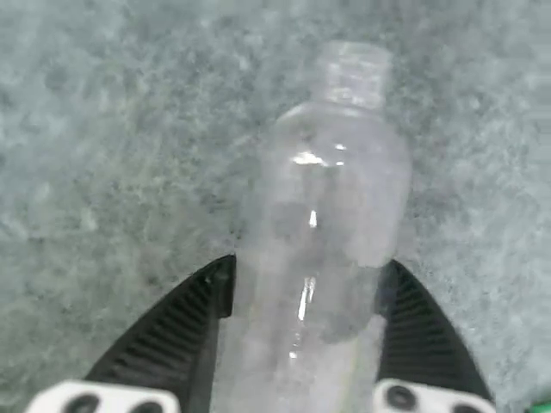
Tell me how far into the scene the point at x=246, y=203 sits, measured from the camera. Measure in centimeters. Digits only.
13.2
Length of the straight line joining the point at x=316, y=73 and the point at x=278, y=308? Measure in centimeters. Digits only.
8.0
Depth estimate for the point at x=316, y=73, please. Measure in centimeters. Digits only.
12.8
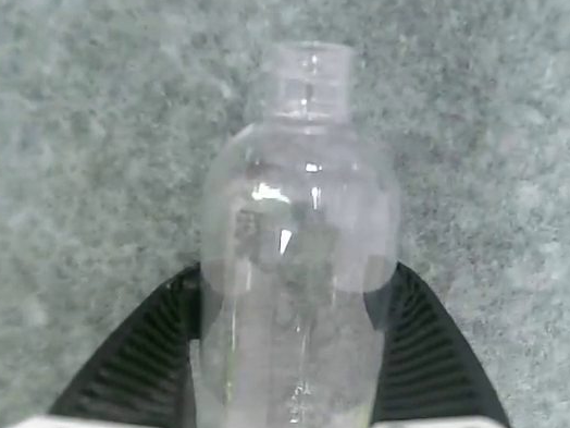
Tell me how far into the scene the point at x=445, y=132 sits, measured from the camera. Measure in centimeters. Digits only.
14.6
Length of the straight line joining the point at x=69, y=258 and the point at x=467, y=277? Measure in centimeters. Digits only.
12.0
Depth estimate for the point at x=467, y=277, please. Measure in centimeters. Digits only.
15.8
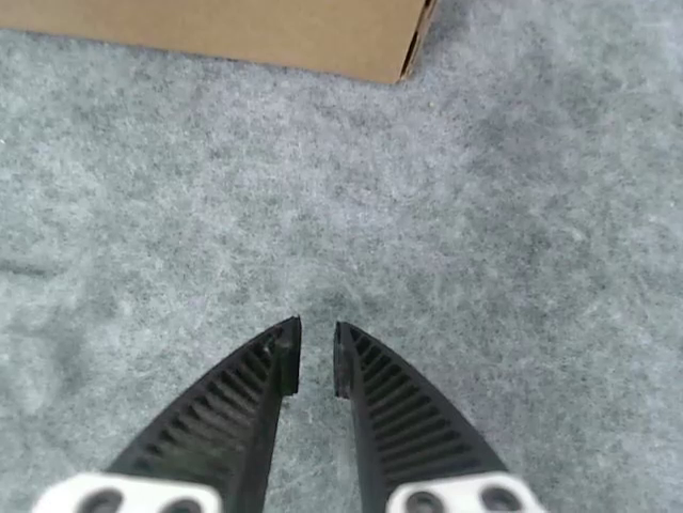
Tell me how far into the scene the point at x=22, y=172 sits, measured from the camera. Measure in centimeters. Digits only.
14.8
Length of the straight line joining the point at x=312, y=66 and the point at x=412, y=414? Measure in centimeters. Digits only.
11.0
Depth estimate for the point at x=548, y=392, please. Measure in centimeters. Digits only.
14.3
